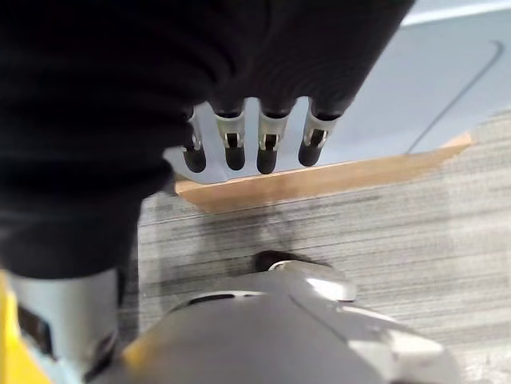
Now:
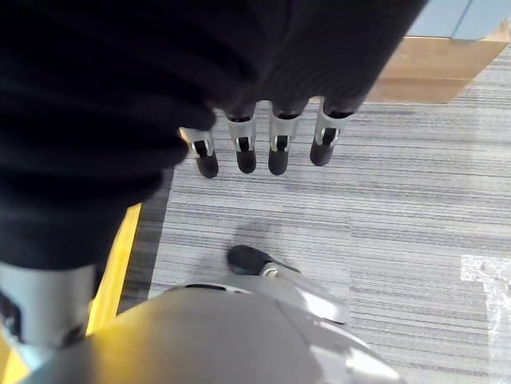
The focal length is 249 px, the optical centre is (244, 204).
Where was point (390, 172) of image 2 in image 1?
[372, 271]
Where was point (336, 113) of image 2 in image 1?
on the gripper
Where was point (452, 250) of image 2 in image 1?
[454, 348]
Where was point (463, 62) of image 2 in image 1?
[422, 159]
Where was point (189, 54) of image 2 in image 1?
on the gripper
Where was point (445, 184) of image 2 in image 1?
[432, 273]
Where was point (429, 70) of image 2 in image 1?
[387, 168]
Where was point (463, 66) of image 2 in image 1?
[422, 160]
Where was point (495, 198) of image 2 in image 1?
[485, 278]
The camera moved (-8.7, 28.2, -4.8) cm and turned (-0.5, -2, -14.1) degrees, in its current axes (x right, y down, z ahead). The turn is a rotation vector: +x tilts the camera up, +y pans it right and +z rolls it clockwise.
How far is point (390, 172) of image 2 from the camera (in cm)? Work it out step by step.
In image 1: (372, 271)
Lens distortion: small
Corrected for the turn = (372, 271) rotated by (0.5, 2, 14.1) degrees = (362, 300)
Shift in y = 300 − 172 = 128 px
Pixels from centre = 300 − 204 = 96 px
Depth = (focal length × move down − pixels from centre × move ahead) ÷ shift = (249 × 28.2 − 96 × (-4.8)) ÷ 128 = (7021.8 − (-460.8)) ÷ 128 = 7482.6 ÷ 128 = 58.5 cm
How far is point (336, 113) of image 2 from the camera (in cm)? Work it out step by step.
In image 1: it moves with the camera, so can't triangulate
Estimated depth ≈ 10.2 cm
